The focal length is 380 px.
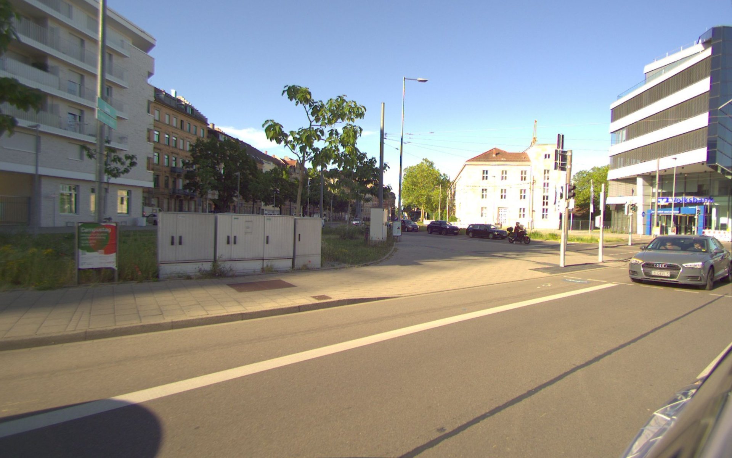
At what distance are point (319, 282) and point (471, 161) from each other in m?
70.5

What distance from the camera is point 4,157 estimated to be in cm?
2539

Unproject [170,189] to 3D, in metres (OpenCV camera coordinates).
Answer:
(-32.54, -5.81, 64.76)

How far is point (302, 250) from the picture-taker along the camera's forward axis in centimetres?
1024

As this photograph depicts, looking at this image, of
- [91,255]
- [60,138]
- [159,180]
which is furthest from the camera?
[159,180]

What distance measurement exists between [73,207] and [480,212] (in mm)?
63795

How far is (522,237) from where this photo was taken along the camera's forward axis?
31.3 meters

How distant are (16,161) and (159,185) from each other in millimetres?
37151

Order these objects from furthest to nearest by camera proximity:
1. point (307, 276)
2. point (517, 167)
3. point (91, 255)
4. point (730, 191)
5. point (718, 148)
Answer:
1. point (517, 167)
2. point (730, 191)
3. point (718, 148)
4. point (307, 276)
5. point (91, 255)

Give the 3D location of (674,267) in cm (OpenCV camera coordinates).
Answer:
(826, 109, 997)

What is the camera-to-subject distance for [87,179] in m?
32.3

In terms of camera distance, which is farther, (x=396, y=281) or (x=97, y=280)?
(x=396, y=281)

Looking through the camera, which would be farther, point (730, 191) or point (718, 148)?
point (730, 191)

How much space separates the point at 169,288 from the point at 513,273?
31.1 ft

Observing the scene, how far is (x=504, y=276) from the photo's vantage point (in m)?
11.1

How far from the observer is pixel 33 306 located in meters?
5.70

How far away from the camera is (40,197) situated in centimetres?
2836

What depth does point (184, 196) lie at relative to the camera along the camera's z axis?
68434 mm

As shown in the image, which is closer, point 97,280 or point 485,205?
point 97,280

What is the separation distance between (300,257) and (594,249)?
2176 centimetres

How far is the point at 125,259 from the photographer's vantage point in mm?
9558

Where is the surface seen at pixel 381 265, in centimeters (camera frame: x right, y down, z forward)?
(61, 118, 1156)

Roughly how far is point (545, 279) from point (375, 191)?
20.2 m
